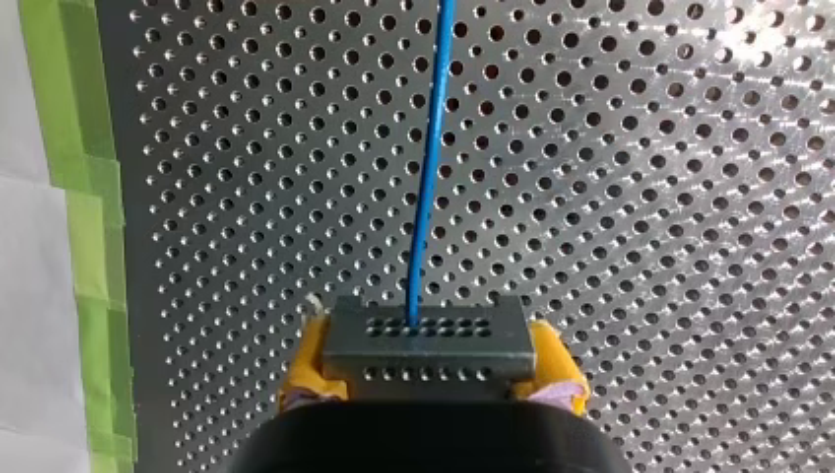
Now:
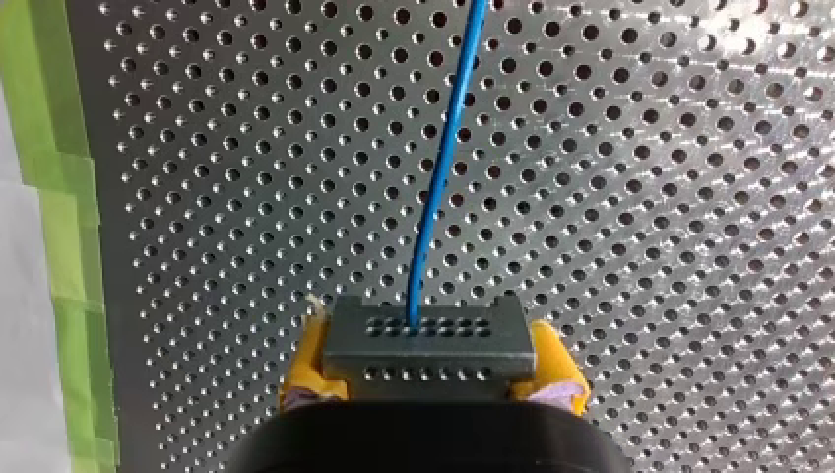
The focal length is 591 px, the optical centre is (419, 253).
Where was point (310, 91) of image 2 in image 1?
[332, 98]
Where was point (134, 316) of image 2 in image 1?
[156, 315]
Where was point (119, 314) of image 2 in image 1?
[140, 313]
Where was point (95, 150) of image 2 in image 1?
[121, 153]
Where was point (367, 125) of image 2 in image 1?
[387, 131]
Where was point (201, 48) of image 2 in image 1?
[227, 55]
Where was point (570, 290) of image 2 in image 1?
[584, 296]
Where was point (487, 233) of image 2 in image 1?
[503, 239]
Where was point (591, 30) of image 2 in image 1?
[609, 42]
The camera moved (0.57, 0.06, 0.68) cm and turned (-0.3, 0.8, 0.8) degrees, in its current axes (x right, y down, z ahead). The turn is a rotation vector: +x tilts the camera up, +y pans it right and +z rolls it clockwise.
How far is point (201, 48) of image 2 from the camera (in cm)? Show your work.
Same point in image 1: (227, 55)
Lens distortion: small
Corrected for the turn = (227, 55) rotated by (0.3, -0.8, -0.8) degrees = (215, 53)
Disparity in x = 215 − 201 = 14 px
Pixels from centre = 215 − 419 = -204 px
Depth = (focal length × move right − pixels from centre × move ahead) ÷ disparity = (591 × 0.57 − (-204) × 0.68) ÷ 14 = (336.87 − (-138.72)) ÷ 14 = 475.59 ÷ 14 = 34.0 cm
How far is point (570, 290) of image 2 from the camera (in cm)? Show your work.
Same point in image 1: (584, 296)
Lens distortion: small
Corrected for the turn = (584, 296) rotated by (0.3, -0.8, -0.8) degrees = (576, 290)
Disparity in x = 576 − 570 = 6 px, too small to triangulate
Depth by eye ≈ 37.6 cm
